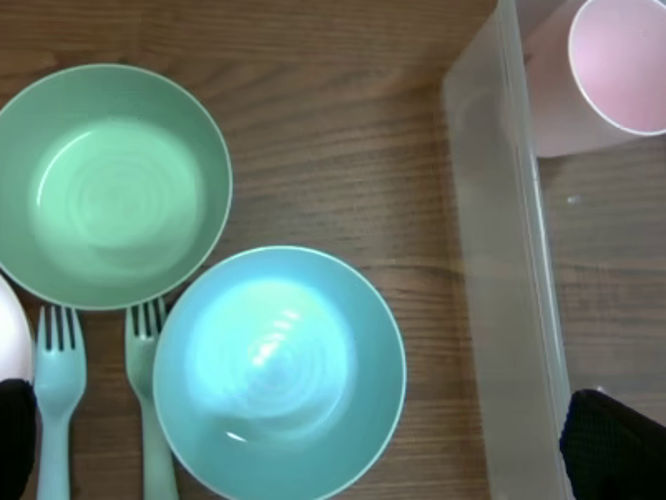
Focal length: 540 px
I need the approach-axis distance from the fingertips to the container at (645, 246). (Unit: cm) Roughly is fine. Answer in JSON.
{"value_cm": 23}
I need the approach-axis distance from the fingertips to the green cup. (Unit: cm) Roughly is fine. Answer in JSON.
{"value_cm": 21}
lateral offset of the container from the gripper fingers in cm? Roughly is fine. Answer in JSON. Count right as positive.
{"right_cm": 22}
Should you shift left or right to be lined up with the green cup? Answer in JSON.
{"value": "left"}
